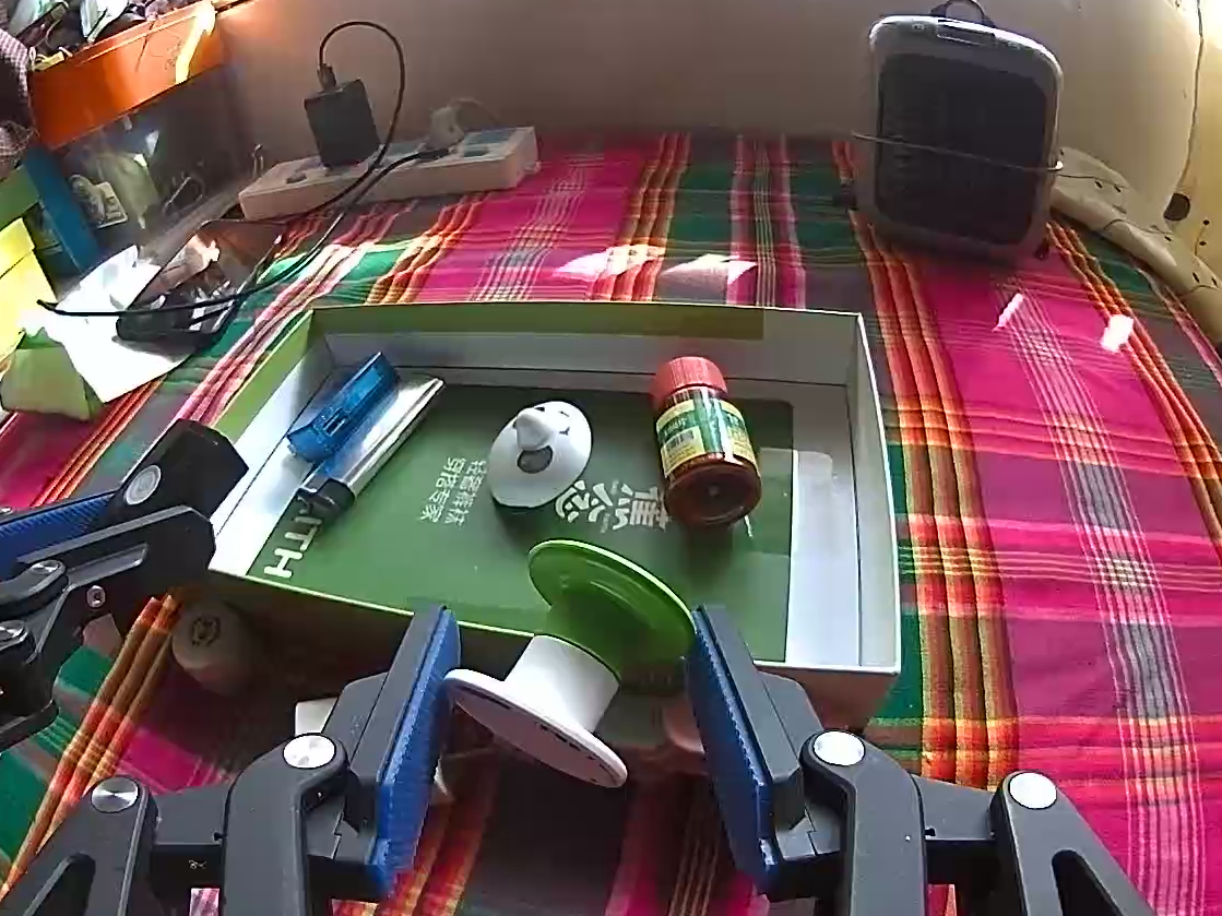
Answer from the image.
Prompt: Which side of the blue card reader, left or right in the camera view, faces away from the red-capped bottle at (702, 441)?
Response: Left

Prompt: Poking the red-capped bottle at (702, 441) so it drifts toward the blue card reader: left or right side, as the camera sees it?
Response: Right

